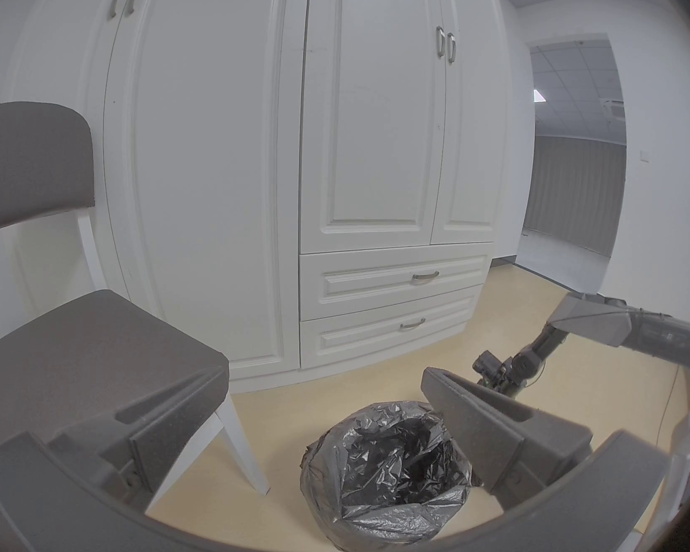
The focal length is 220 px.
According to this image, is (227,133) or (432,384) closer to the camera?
(432,384)

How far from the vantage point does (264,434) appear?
48.8 centimetres

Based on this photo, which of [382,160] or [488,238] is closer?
[382,160]

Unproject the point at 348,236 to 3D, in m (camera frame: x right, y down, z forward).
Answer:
(0.009, -0.093, 0.511)

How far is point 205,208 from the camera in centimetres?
35.4

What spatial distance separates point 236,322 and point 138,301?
0.237m

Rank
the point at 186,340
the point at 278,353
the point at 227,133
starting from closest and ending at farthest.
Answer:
the point at 186,340 < the point at 227,133 < the point at 278,353

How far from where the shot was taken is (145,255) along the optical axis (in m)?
0.331

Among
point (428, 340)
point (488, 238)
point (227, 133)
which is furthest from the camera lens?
point (428, 340)

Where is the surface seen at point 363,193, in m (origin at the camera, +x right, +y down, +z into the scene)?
(0.045, -0.191, 0.482)

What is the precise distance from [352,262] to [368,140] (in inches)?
11.48

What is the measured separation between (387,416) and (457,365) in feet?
1.939

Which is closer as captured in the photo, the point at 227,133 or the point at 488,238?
the point at 227,133

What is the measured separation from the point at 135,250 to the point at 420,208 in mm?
691

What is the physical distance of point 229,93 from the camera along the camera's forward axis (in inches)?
11.15

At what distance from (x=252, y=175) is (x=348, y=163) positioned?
0.670 feet

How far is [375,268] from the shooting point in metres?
0.581

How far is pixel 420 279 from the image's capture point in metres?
0.667

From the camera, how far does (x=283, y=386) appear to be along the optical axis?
0.643 m

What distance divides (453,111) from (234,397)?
1071mm

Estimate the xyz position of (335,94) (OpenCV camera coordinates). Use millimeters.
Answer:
(-11, -373, 362)

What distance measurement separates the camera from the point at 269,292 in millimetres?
483

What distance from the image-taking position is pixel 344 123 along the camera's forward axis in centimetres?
39.6
